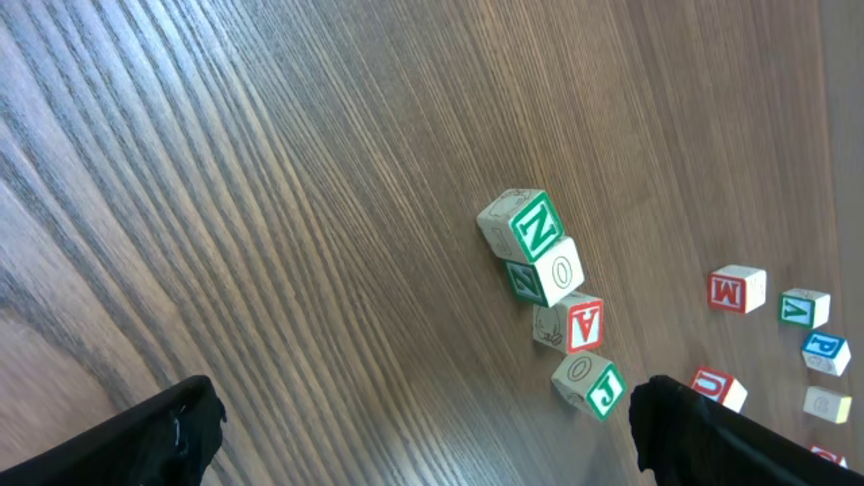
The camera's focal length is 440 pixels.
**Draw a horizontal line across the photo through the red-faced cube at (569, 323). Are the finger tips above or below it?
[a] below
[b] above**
a

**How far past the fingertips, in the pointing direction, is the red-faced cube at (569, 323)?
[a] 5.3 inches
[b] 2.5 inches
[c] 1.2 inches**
a

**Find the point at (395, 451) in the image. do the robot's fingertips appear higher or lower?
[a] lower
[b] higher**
b

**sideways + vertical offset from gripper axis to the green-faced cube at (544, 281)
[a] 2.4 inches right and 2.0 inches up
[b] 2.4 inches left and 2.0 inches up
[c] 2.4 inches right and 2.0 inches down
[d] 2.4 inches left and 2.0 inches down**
c

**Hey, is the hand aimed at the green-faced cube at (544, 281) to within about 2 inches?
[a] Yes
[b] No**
b

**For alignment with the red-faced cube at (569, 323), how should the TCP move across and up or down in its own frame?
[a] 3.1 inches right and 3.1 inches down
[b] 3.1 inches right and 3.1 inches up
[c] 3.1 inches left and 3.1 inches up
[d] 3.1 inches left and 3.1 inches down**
a

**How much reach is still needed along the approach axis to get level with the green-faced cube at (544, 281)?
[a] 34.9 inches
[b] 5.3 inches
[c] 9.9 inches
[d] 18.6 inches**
b

